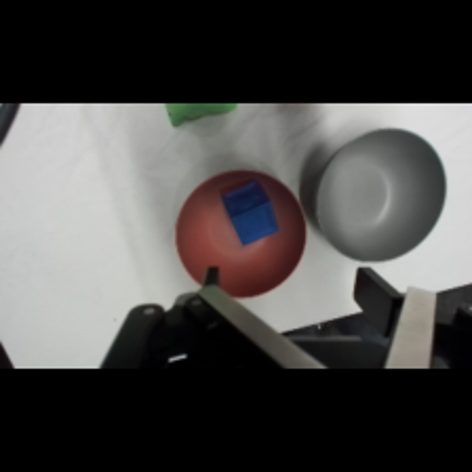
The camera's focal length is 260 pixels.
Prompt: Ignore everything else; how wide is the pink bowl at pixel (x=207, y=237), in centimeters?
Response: 17.2

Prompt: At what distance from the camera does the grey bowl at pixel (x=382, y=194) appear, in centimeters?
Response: 38.7

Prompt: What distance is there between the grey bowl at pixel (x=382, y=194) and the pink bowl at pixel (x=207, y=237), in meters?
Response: 0.273

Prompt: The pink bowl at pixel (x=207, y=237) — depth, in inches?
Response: 15.2

